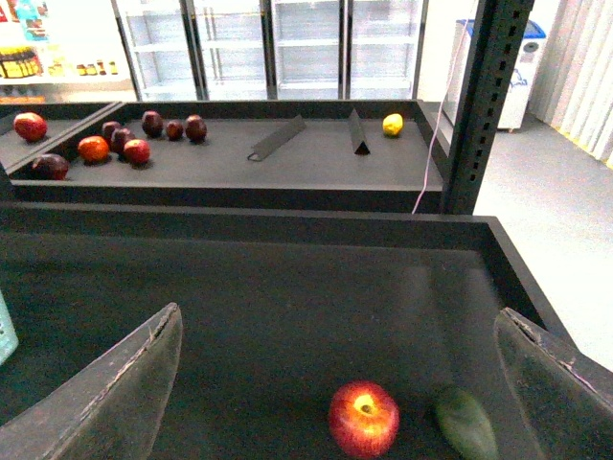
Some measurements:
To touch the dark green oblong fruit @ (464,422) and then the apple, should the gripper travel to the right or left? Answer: left
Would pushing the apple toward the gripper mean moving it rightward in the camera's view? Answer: no
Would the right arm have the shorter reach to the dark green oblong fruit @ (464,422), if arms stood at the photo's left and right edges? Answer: yes
